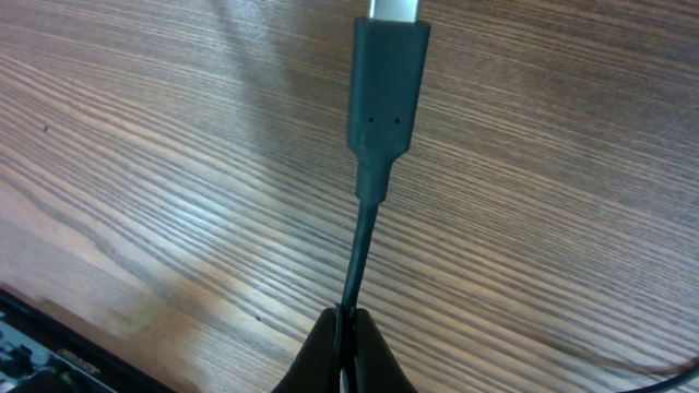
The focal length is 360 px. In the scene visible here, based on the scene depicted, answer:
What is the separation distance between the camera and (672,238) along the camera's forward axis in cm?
16.7

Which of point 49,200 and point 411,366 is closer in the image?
point 411,366

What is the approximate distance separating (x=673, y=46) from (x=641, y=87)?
1.9cm

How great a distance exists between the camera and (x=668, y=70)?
155mm

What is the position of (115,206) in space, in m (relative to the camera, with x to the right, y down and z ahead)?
(-0.185, 0.009, 0.281)

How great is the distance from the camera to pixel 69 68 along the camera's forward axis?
266mm

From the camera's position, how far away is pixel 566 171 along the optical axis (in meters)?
0.18

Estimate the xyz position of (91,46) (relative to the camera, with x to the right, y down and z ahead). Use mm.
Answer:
(-185, -109, 254)

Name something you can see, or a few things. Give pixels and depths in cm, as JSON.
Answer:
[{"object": "connector", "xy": [388, 93], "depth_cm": 7.9}]

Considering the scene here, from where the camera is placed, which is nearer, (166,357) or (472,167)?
(472,167)

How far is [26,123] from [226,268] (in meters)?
0.22

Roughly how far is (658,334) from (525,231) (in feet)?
0.27

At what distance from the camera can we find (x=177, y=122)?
0.24 m

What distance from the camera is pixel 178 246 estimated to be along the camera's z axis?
269 millimetres

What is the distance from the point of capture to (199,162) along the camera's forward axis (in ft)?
0.81

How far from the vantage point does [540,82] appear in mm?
171

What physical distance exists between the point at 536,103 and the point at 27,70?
14.49 inches

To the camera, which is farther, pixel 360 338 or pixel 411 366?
pixel 411 366
